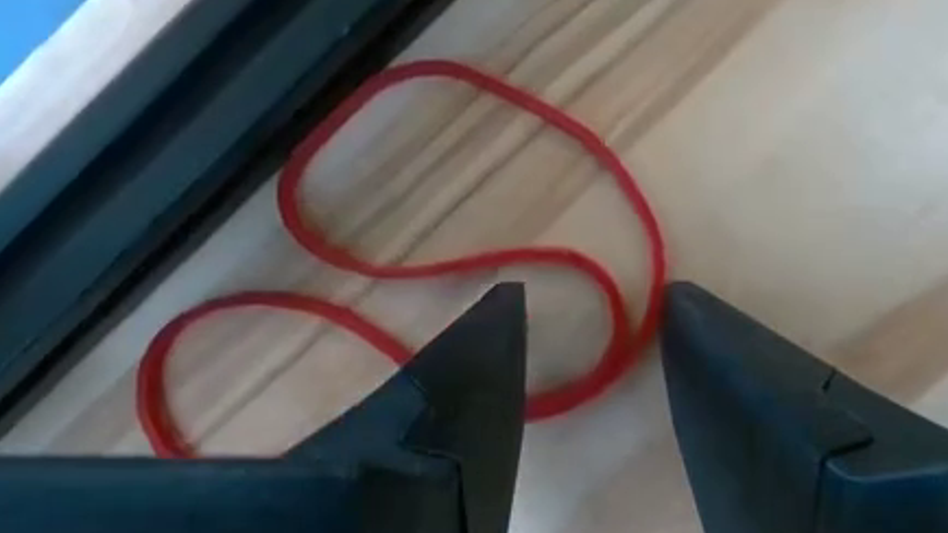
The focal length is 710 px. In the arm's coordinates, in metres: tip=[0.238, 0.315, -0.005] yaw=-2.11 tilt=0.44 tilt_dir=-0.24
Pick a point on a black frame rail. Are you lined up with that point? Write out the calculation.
Black frame rail: pixel (228, 79)
Spot straight below the gripper: (603, 316)
Offset right in the picture ≈ -0.052 m
Offset up in the picture ≈ 0.036 m
Picture right, in the arm's axes = (cos(yaw), sin(yaw)) = (cos(-2.11), sin(-2.11)) = (-0.513, -0.858)
Picture up, in the arm's axes = (-sin(yaw), cos(yaw)) = (0.858, -0.513)
Move = offset right * picture right + offset up * picture up = -0.052 * (-0.513, -0.858) + 0.036 * (0.858, -0.513) = (0.058, 0.026) m
New position = tip + move = (0.238, 0.315) + (0.058, 0.026) = (0.296, 0.341) m
Distance to move = sqrt(0.058^2 + 0.026^2) = 0.064 m
Lined up (within 0.02 m)? 0.064 >= 0.02, so no
